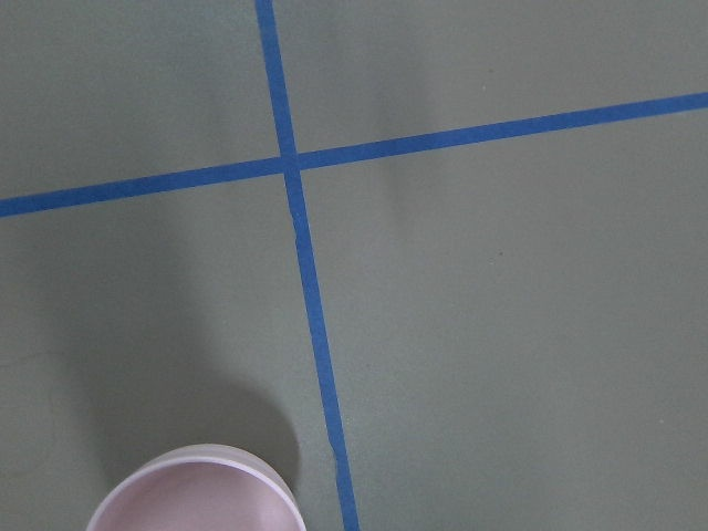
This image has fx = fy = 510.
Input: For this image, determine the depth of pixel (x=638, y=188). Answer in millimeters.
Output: 344
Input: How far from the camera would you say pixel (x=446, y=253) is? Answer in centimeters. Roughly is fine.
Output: 33
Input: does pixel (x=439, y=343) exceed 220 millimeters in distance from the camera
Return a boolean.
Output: true
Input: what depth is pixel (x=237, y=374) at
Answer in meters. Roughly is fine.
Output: 0.33
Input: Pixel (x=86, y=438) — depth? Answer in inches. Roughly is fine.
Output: 13
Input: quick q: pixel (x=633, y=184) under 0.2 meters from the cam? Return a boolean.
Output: false
